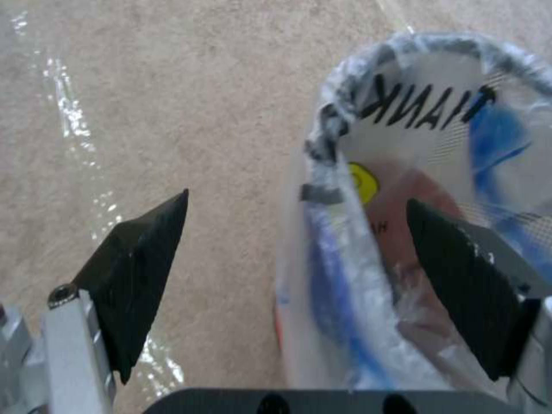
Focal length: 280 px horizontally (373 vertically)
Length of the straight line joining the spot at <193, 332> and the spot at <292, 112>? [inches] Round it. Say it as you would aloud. Eleven inches.
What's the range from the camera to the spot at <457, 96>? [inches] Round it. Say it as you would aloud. Eight inches.
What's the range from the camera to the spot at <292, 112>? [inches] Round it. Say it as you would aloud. Eighteen inches.
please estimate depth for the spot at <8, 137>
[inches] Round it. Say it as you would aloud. Fourteen inches.
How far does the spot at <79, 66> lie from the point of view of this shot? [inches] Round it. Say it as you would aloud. Sixteen inches.
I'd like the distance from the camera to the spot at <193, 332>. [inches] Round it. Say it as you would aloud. Fourteen inches.
